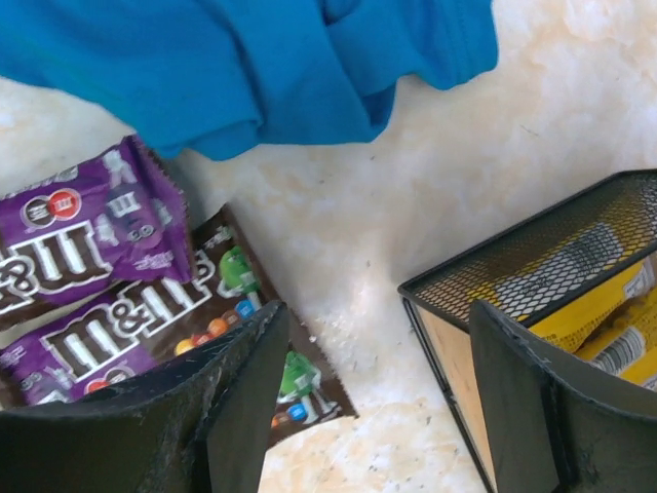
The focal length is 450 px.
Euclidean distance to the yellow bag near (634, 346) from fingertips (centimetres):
16.1
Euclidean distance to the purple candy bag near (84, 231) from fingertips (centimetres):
11.7
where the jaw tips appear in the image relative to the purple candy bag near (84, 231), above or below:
below
